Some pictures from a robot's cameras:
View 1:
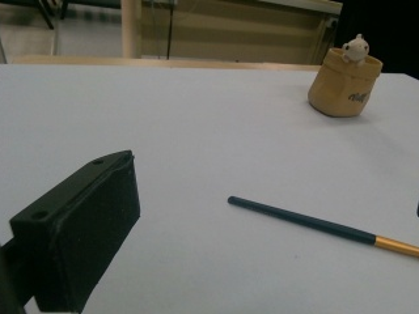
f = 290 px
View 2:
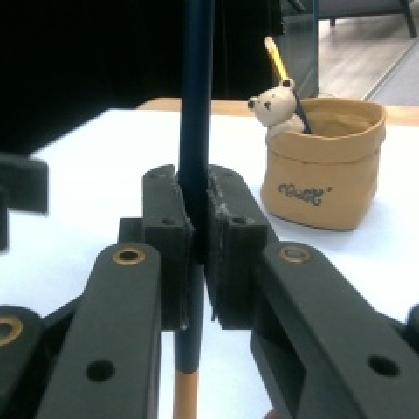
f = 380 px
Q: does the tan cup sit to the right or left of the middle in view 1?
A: right
